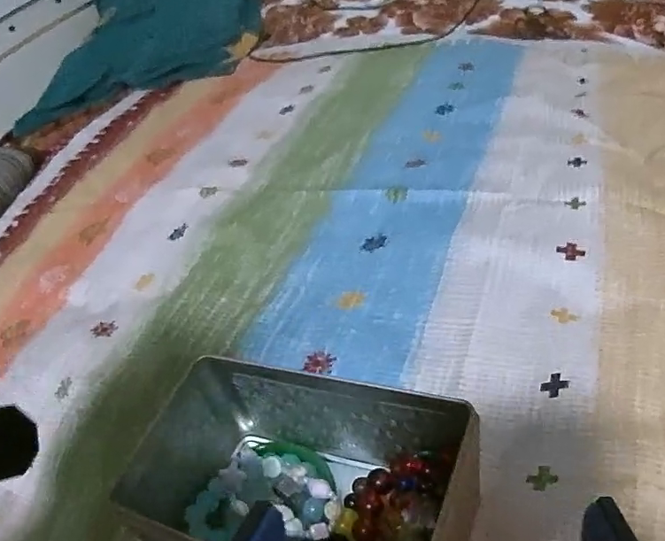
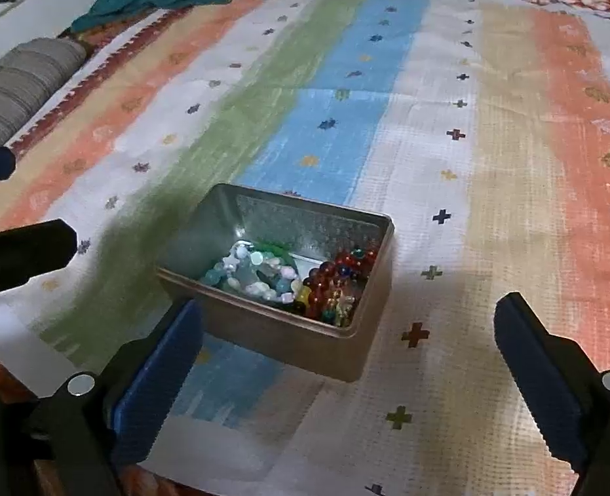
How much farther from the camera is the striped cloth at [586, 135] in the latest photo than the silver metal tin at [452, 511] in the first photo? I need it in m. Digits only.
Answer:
0.174
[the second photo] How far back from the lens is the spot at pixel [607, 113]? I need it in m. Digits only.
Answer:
0.365
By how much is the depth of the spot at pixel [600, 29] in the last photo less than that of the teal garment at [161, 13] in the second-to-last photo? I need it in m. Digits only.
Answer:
0.397
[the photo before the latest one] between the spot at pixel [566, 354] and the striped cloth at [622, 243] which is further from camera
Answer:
striped cloth at [622, 243]
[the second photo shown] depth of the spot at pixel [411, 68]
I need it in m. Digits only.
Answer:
0.475
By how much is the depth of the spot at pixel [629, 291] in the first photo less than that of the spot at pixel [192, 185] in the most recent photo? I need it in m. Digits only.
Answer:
0.090
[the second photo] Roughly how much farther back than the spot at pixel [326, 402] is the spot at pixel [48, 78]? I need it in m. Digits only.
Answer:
0.383
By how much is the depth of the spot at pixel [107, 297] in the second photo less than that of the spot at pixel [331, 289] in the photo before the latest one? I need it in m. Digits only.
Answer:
0.058
